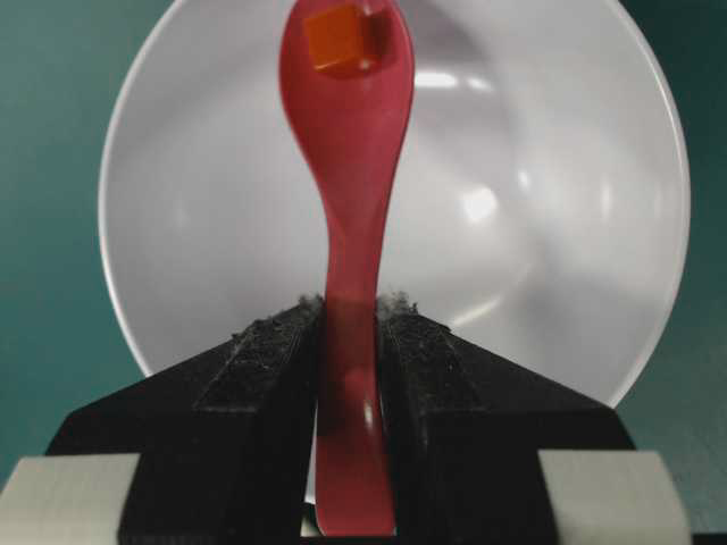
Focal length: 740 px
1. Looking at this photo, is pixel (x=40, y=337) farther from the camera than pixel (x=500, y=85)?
Yes
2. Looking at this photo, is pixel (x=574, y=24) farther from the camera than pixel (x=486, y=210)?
No
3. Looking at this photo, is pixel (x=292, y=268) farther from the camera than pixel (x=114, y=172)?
Yes
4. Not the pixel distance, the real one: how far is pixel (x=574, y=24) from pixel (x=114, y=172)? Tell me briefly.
Close to 4.9 in.
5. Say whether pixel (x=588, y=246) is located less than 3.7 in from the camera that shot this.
No
